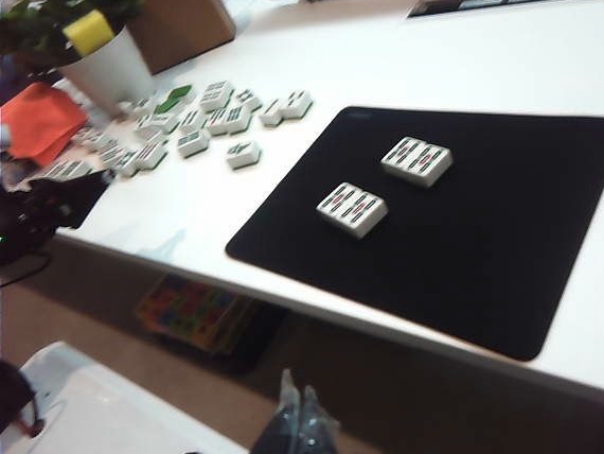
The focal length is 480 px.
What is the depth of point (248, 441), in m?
1.193
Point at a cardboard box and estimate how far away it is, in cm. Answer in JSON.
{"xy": [184, 20], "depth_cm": 103.6}
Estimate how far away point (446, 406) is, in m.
1.084
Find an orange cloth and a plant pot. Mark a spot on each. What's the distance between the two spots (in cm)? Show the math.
Orange cloth: pixel (43, 118), depth ≈ 93.7 cm
Plant pot: pixel (113, 75), depth ≈ 93.6 cm
Difference across the image ≈ 15.8 cm
Depth difference = 93.7 − 93.6 = 0.1 cm
Straight-line distance = √(difference across the image² + depth difference²) = √(15.8² + 0.1²) = 15.8 cm
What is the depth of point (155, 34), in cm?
104.5
